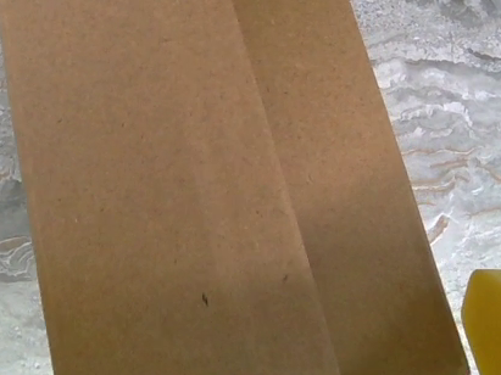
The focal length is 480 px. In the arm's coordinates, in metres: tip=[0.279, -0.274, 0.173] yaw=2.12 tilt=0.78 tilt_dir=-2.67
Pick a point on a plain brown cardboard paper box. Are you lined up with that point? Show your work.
Plain brown cardboard paper box: pixel (181, 296)
Where the gripper would land if lowered vertically: (224, 297)
Error right in the picture ~ -0.009 m
Error up in the picture ~ 0.001 m
Picture right, in the arm's axes = (cos(yaw), sin(yaw)) = (cos(2.12), sin(2.12)) = (-0.522, 0.853)
Picture up, in the arm's axes = (-sin(yaw), cos(yaw)) = (-0.853, -0.522)
Move = error right * picture right + error up * picture up = -0.009 * (-0.522, 0.853) + 0.001 * (-0.853, -0.522) = (0.004, -0.008) m
Goal = tip + move = (0.279, -0.274) + (0.004, -0.008) = (0.283, -0.282) m
Distance to move = sqrt(0.004**2 + (-0.008)**2) = 0.009 m
Lined up (within 0.02 m)? 0.009 < 0.02, so yes
